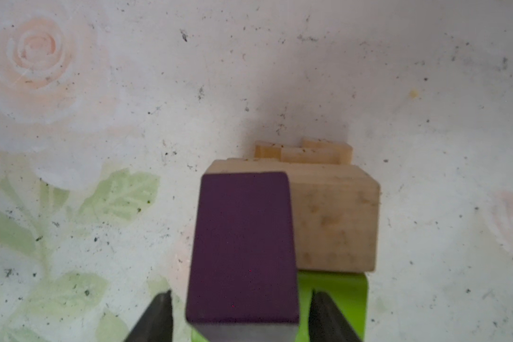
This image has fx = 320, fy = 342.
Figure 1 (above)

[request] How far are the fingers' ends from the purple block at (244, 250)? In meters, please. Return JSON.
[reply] {"answer_m": 0.019}
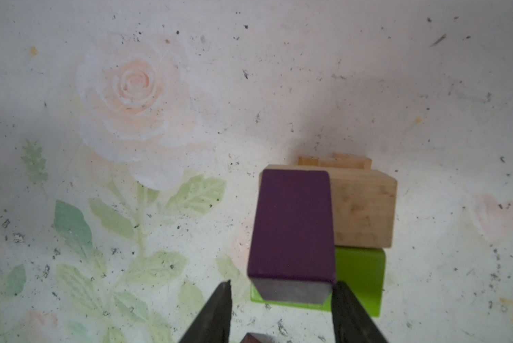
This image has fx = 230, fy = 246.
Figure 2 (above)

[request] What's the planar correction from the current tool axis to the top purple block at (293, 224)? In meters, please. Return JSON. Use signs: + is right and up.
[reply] {"right_m": 0.005, "up_m": 0.030}
